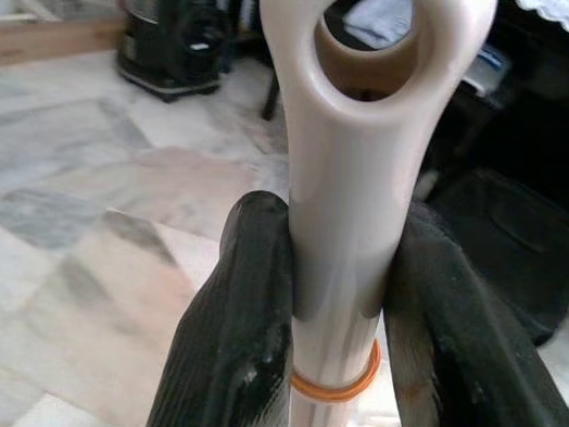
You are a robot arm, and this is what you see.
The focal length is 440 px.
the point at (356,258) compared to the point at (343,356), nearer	point at (356,258)
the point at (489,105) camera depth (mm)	1034
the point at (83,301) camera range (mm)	896
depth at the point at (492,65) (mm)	1074
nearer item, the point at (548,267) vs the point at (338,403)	point at (338,403)
